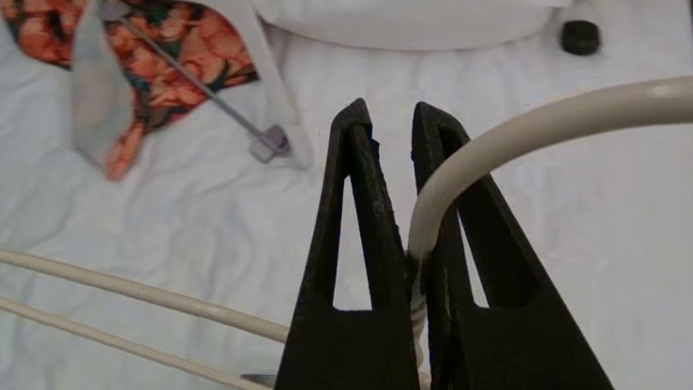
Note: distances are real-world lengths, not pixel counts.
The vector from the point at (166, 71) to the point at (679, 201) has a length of 27 inches.
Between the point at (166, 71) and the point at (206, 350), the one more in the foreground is the point at (206, 350).
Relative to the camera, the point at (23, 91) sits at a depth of 32 inches.
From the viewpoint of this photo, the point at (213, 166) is 30 inches away.
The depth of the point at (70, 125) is 31 inches.
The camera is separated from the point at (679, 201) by 30 inches.
